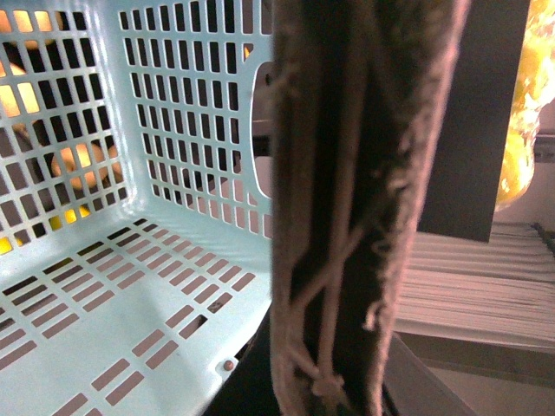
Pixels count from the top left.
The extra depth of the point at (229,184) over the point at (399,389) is 24.6 cm.
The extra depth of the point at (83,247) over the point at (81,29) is 4.5 cm.
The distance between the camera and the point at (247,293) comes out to 27.0 cm.
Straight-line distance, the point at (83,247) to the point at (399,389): 32.7 cm.
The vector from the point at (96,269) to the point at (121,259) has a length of 2.1 cm.
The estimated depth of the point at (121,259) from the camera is 30.3 cm.
